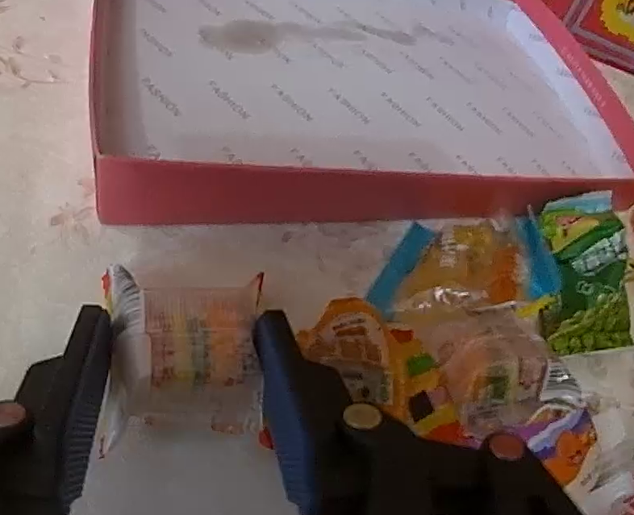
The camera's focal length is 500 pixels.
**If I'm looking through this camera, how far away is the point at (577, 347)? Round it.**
17 centimeters.

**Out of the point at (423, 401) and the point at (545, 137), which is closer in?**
The point at (423, 401).

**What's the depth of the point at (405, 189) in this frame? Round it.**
16 centimeters.

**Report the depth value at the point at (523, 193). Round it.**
18 centimeters.

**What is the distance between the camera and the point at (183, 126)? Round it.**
17 centimeters.

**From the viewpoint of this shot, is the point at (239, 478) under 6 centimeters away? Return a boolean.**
False

